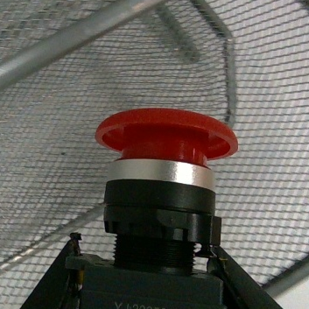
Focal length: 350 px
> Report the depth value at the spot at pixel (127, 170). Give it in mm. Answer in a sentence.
The camera sees the spot at pixel (127, 170) at a depth of 84 mm.
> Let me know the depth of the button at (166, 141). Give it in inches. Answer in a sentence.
The range from the camera to the button at (166, 141) is 3.3 in.
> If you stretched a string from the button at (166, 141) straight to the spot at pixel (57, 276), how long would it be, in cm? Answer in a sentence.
Taking depth into account, the button at (166, 141) and the spot at pixel (57, 276) are 4.1 cm apart.
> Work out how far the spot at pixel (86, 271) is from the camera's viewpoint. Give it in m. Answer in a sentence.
Seen from the camera, the spot at pixel (86, 271) lies at a depth of 0.077 m.
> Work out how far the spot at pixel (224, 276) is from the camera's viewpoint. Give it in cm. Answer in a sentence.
The distance between the lens and the spot at pixel (224, 276) is 8.6 cm.
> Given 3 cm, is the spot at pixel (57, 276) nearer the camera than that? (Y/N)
N
